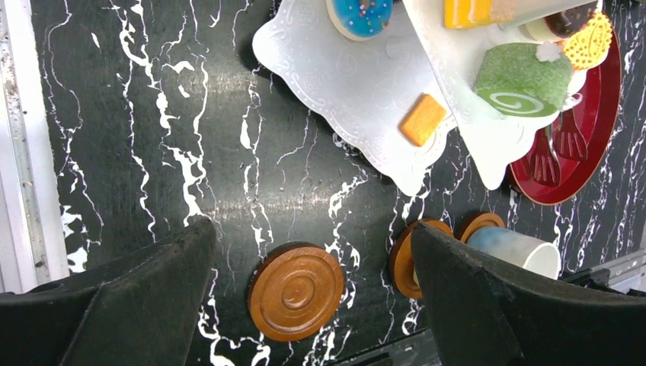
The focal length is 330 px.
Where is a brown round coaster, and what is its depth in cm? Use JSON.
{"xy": [299, 282], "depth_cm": 35.9}
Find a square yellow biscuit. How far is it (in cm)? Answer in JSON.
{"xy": [420, 123], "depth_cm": 38.3}
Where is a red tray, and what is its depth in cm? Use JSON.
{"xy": [593, 114], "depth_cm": 57.4}
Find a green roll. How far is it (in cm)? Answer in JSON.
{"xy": [521, 83], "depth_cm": 22.1}
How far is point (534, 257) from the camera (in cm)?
42.6
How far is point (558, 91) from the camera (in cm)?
22.1
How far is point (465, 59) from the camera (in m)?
0.241
